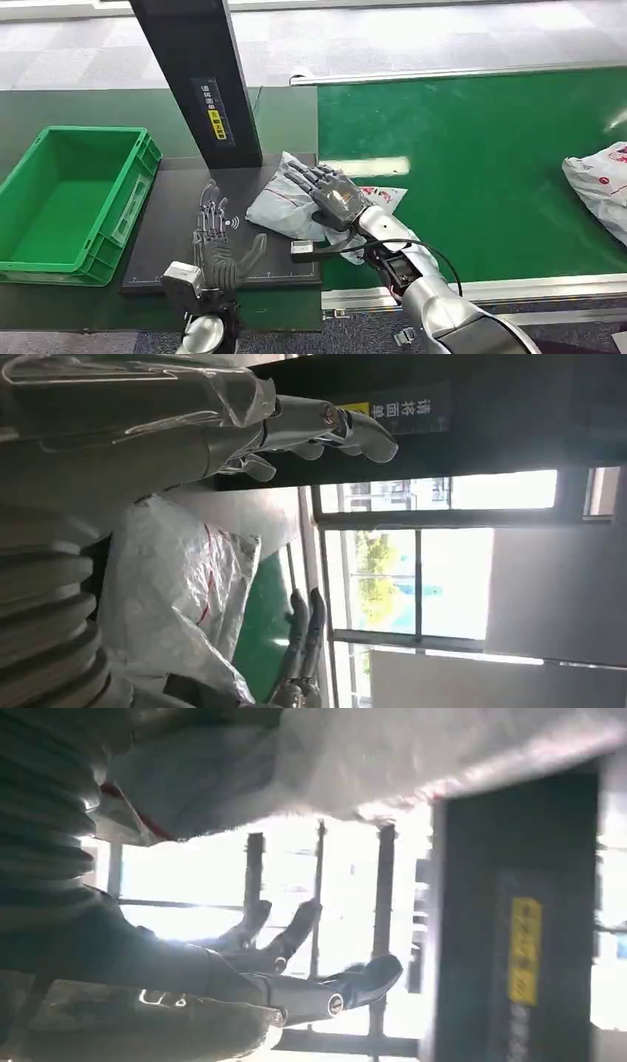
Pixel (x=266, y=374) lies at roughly 383 mm from the camera.
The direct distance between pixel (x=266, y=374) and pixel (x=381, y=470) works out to 182 mm.
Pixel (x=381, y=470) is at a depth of 366 mm.
